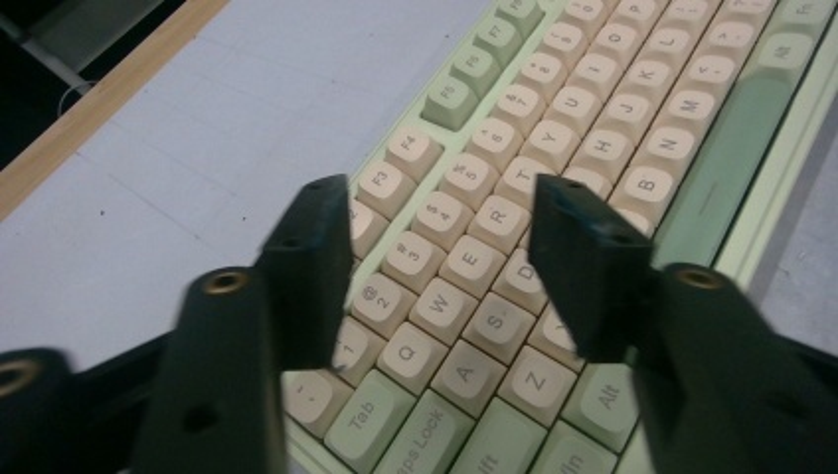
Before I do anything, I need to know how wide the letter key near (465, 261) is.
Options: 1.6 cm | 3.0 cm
1.6 cm
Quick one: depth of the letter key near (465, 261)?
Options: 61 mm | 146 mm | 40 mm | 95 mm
146 mm
